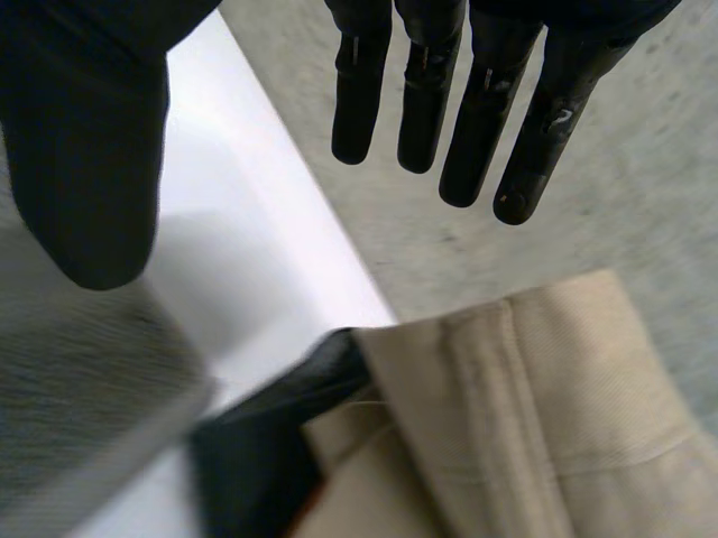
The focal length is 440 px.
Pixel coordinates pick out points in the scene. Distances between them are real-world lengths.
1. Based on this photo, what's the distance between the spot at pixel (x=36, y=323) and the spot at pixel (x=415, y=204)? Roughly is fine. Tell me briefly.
They're about 42 cm apart.
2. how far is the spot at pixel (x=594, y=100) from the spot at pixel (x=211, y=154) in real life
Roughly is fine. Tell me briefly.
It comes to 38 cm.
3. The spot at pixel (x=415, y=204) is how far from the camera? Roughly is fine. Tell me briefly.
Maybe 52 cm.
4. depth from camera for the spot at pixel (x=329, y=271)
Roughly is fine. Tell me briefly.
Approximately 44 cm.
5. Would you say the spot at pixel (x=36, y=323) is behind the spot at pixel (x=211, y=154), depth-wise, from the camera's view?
No.
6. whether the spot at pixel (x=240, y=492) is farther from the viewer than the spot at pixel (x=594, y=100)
No.
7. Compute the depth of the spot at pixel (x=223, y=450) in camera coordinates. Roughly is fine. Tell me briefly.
17 cm from the camera.
